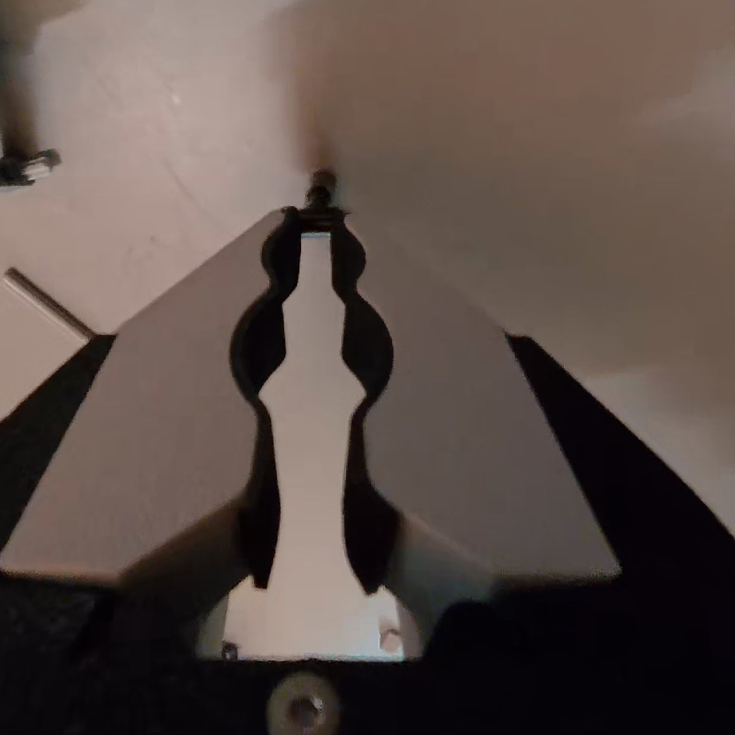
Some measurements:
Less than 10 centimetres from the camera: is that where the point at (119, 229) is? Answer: no
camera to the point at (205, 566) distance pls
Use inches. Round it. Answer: 3 inches
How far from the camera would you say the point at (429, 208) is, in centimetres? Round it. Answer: 16 centimetres
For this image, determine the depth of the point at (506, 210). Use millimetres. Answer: 165 millimetres
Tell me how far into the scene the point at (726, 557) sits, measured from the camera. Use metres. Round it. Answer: 0.07 metres
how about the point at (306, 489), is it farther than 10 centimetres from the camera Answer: yes
